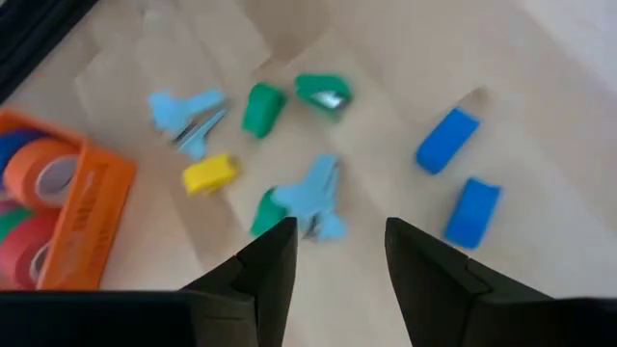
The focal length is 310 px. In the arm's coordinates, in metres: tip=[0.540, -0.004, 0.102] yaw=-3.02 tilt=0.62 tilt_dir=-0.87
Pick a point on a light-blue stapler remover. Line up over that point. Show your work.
Light-blue stapler remover: pixel (313, 193)
Going straight down, the gripper lands at: (384, 229)
Gap right in the image ~ -0.033 m
Gap up in the image ~ 0.020 m
Image right, in the arm's axes = (cos(yaw), sin(yaw)) = (cos(-3.02), sin(-3.02)) = (-0.993, -0.121)
Image up, in the arm's axes = (-sin(yaw), cos(yaw)) = (0.121, -0.993)
Move = gap right * image right + gap up * image up = -0.033 * (-0.993, -0.121) + 0.020 * (0.121, -0.993) = (0.035, -0.016) m
New position = tip + move = (0.540, -0.004) + (0.035, -0.016) = (0.575, -0.020) m
Distance to move = sqrt(0.035**2 + (-0.016)**2) = 0.038 m
Lined up before the move (within 0.02 m)? 0.038 >= 0.02, so no
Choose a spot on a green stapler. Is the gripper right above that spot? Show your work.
Green stapler: pixel (316, 88)
Going straight down, the gripper lands at: (384, 229)
Gap right in the image ~ -0.038 m
Gap up in the image ~ 0.093 m
Image right, in the arm's axes = (cos(yaw), sin(yaw)) = (cos(-3.02), sin(-3.02)) = (-0.993, -0.121)
Image up, in the arm's axes = (-sin(yaw), cos(yaw)) = (0.121, -0.993)
Move = gap right * image right + gap up * image up = -0.038 * (-0.993, -0.121) + 0.093 * (0.121, -0.993) = (0.049, -0.088) m
New position = tip + move = (0.540, -0.004) + (0.049, -0.088) = (0.589, -0.092) m
Distance to move = sqrt(0.049**2 + (-0.088)**2) = 0.101 m
Lined up (within 0.02 m)? 0.101 >= 0.02, so no
